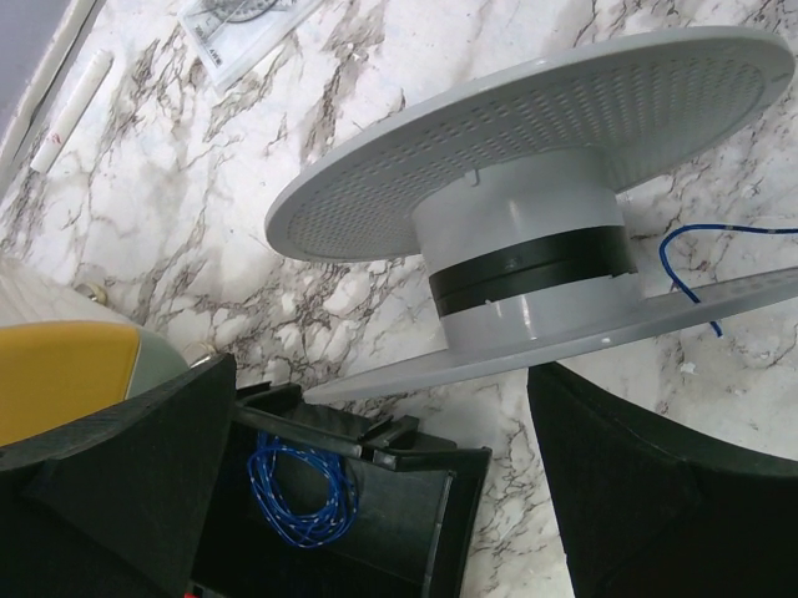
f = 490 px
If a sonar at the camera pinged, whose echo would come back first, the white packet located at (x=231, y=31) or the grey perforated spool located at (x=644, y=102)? The grey perforated spool
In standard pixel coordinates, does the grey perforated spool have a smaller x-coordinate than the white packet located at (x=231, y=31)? No
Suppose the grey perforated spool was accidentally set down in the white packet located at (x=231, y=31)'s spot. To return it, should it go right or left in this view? Right
